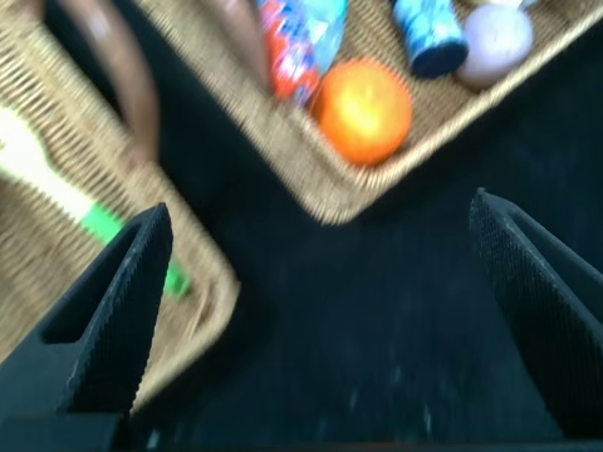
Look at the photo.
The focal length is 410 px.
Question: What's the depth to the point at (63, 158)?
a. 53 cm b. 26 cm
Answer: b

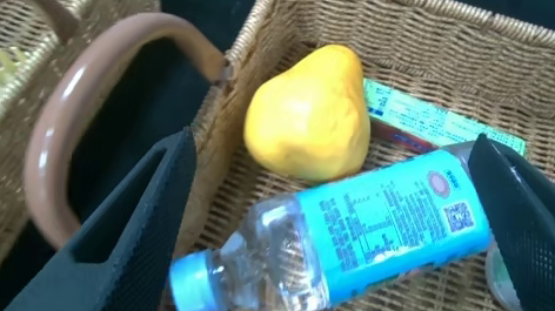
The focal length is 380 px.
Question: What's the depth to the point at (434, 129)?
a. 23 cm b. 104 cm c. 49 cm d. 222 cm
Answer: a

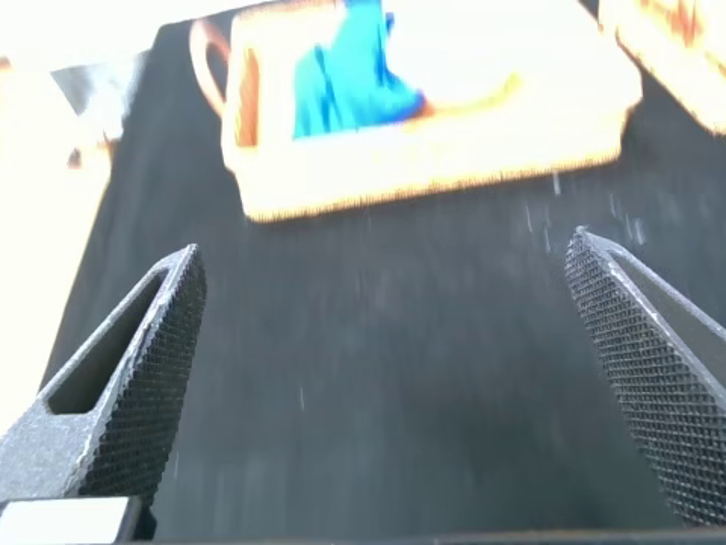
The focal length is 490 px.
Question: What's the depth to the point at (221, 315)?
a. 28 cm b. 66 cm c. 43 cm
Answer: c

